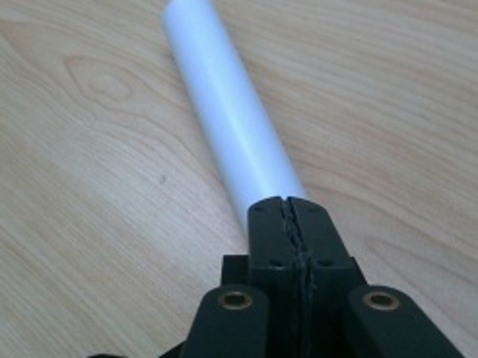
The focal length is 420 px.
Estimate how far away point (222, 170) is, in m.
0.15
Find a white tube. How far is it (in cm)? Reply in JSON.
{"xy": [226, 107], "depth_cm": 15.4}
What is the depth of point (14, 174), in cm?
17.9
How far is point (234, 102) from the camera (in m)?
0.15
